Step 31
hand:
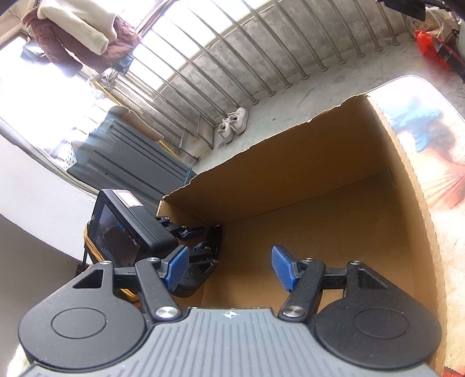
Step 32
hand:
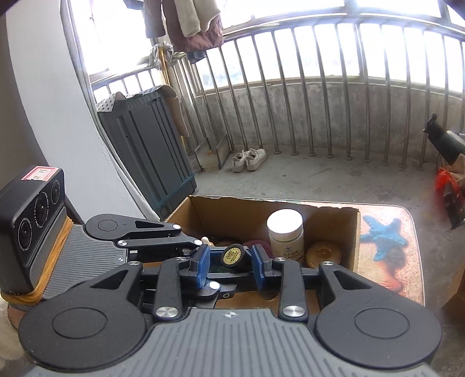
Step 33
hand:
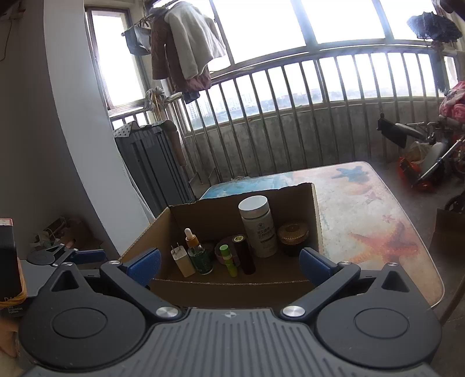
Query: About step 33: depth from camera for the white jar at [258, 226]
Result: It's roughly 0.379 meters from the lens.
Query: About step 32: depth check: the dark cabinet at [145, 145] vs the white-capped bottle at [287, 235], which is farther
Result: I think the dark cabinet.
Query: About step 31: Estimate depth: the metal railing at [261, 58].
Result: The metal railing at [261, 58] sits about 1.179 meters away.
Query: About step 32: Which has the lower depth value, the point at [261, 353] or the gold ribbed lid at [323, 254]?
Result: It looks like the point at [261, 353] is nearer.
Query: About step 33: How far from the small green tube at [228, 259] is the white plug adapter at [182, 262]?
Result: Close to 0.099 meters.
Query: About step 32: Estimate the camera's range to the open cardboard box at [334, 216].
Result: Somewhere near 0.288 meters.
